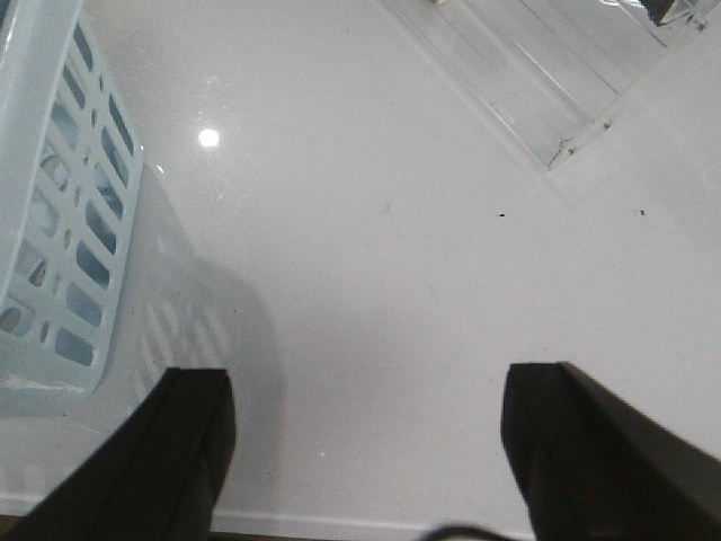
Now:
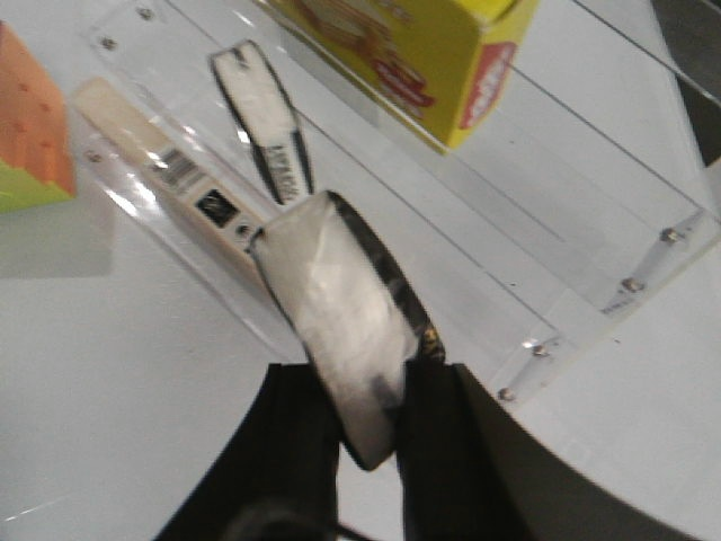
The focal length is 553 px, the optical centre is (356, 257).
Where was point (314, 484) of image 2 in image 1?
on the gripper
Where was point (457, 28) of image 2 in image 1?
out of view
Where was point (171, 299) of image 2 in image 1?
out of view
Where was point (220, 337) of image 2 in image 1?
[379, 28]
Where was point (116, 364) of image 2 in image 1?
[280, 33]
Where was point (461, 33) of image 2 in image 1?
out of view
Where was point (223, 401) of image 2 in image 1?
[378, 80]
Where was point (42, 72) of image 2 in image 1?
out of view
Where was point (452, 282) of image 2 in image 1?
[610, 20]
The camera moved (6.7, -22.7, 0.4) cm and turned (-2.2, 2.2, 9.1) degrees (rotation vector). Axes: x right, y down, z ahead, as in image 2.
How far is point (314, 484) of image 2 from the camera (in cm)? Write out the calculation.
Same point in image 1: it moves with the camera, so can't triangulate
Depth by eye ≈ 8.1 cm
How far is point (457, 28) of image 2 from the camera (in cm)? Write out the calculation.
Same point in image 1: out of view, so can't triangulate
Depth by eye ≈ 18.6 cm
